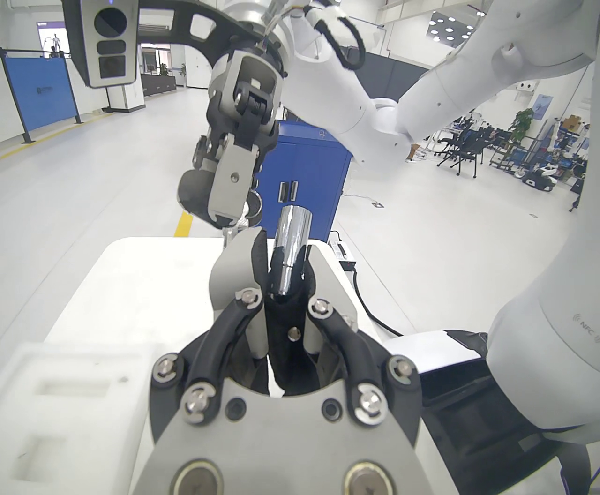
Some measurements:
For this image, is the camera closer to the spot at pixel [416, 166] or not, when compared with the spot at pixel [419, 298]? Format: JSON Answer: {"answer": false}
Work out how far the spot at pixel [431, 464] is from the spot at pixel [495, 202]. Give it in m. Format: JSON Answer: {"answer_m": 4.54}
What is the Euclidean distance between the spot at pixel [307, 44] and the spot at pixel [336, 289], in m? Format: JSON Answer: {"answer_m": 0.30}
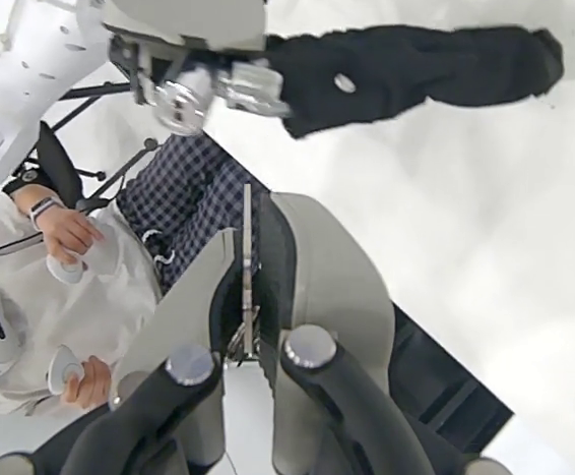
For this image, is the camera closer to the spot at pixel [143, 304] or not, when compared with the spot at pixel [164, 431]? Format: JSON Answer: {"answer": false}
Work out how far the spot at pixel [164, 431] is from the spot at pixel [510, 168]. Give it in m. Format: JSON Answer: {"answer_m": 0.35}
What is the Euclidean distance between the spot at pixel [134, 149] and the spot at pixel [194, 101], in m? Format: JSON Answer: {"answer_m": 2.27}
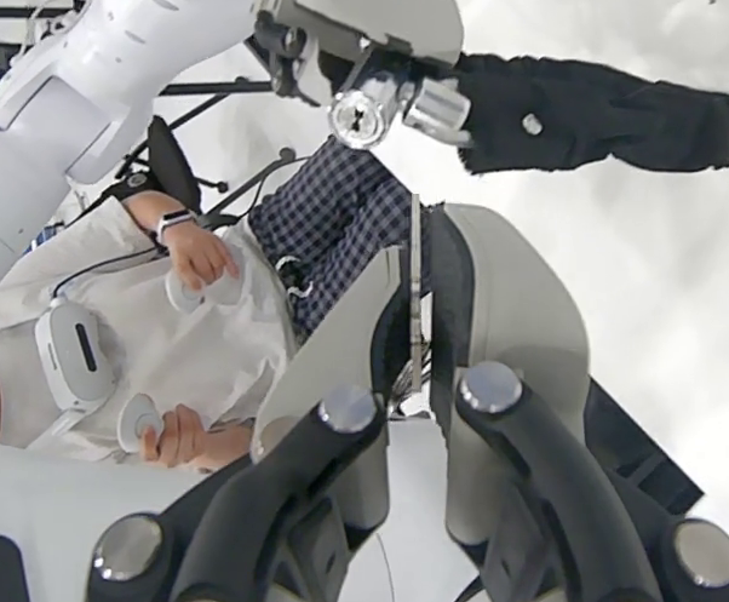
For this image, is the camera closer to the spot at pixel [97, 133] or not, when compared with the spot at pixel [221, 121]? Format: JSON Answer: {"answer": true}
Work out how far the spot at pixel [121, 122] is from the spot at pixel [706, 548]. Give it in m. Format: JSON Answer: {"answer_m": 0.52}
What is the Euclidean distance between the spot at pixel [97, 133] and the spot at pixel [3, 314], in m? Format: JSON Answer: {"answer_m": 0.52}
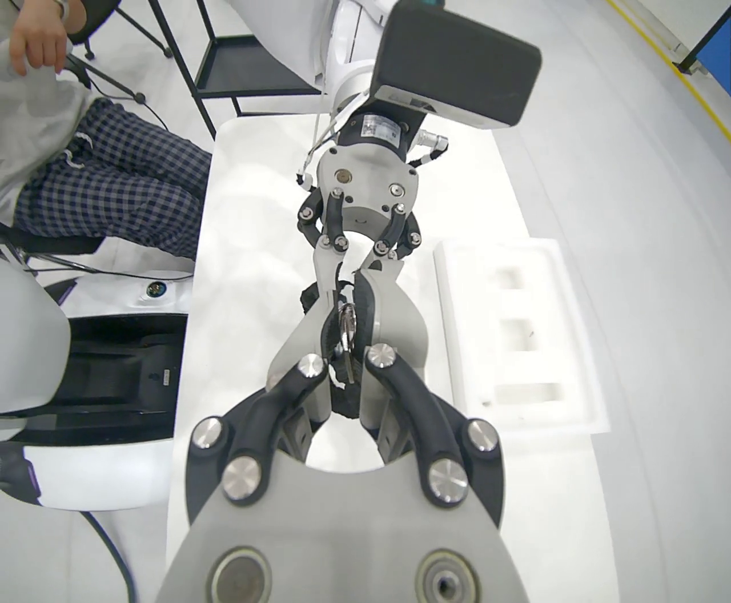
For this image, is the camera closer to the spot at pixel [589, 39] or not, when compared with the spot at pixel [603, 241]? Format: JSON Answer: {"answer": false}
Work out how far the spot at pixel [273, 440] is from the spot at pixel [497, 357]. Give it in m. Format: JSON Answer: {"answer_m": 0.40}
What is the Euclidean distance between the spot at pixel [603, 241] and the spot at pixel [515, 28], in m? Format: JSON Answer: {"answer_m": 1.76}
